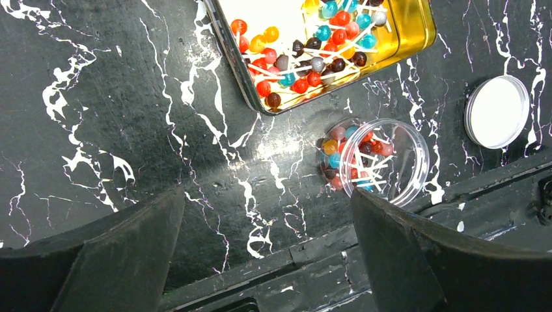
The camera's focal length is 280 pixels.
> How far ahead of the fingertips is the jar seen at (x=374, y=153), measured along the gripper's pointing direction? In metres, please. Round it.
About 0.11 metres.
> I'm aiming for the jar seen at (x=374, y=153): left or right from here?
Right.
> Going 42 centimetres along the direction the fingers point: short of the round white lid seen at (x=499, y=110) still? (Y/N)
N.
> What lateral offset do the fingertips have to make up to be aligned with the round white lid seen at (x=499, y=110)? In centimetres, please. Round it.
Right: 28 centimetres.
